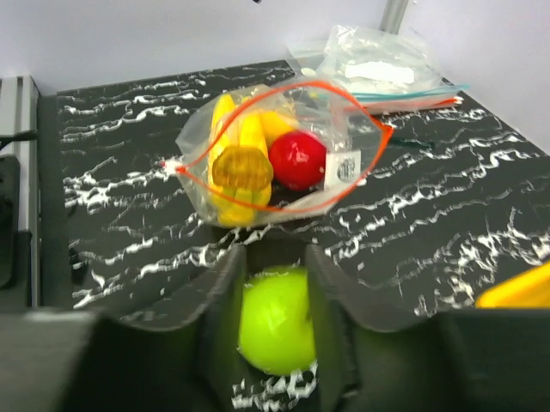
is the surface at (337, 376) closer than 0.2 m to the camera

Yes.

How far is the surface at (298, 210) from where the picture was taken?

0.359 m.

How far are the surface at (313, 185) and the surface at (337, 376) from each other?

0.352 m.

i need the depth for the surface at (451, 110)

0.603 m.

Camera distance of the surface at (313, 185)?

0.415 m.

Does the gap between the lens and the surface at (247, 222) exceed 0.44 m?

No.

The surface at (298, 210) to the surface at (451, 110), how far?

0.421 m.

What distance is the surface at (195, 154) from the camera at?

0.314 m.

